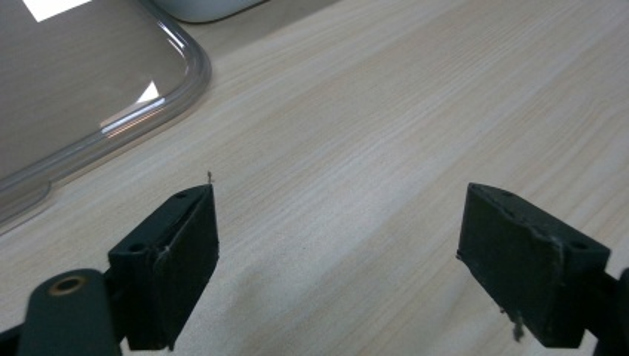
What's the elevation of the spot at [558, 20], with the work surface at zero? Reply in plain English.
It's 0.000 m up.
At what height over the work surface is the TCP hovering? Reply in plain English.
I'd estimate 0.027 m.
